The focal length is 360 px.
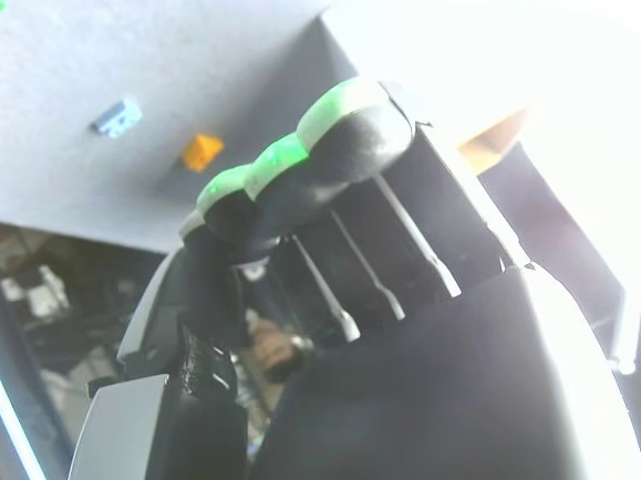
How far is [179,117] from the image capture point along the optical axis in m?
0.360

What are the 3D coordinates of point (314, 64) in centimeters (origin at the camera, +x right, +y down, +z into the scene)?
(-0.5, -17.8, 38.6)

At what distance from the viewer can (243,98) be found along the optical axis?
37.7cm

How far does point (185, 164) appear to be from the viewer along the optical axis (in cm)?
42.1

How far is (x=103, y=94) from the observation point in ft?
0.982

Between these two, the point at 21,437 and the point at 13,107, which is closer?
the point at 13,107

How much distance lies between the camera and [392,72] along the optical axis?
330mm

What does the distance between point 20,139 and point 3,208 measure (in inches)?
3.44

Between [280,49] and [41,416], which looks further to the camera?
[41,416]

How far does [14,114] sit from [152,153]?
0.116 meters

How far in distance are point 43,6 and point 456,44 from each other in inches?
11.69

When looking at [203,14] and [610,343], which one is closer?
[203,14]

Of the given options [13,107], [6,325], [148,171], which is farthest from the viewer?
[6,325]

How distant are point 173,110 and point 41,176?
4.92 inches

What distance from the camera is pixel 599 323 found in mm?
547

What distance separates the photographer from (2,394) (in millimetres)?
494

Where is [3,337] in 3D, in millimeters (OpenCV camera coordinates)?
(-454, 142, 550)

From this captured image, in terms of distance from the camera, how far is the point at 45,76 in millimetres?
265

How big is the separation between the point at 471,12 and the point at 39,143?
0.377 meters

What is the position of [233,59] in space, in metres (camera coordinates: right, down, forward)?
(-0.073, -0.153, 0.330)

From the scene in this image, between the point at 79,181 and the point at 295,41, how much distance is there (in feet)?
0.785

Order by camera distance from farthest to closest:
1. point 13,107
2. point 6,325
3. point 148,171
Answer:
point 6,325, point 148,171, point 13,107

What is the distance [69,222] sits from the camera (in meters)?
0.410
